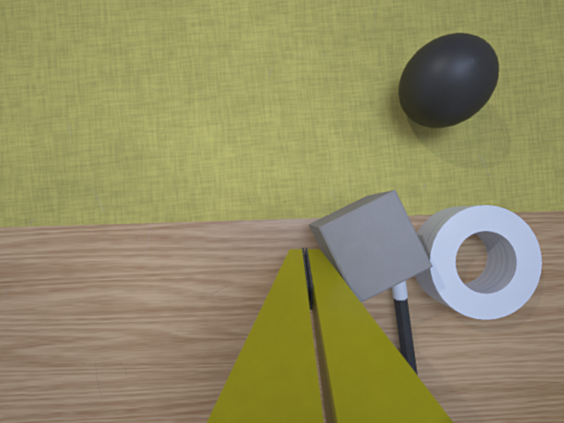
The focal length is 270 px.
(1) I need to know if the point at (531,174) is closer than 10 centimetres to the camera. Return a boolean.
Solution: false
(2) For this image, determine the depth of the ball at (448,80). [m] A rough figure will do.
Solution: 0.12 metres
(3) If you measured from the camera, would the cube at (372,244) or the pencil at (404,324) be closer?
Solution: the cube
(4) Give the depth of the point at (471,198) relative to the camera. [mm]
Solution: 156 millimetres
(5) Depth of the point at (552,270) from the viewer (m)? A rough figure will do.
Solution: 0.16 metres
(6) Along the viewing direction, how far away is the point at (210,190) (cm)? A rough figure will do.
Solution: 15 centimetres
